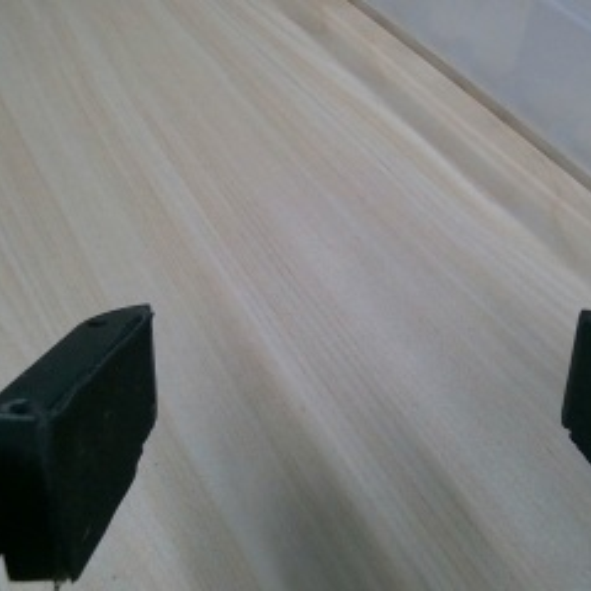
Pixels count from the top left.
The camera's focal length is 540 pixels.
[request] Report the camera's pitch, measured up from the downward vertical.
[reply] about 31 deg
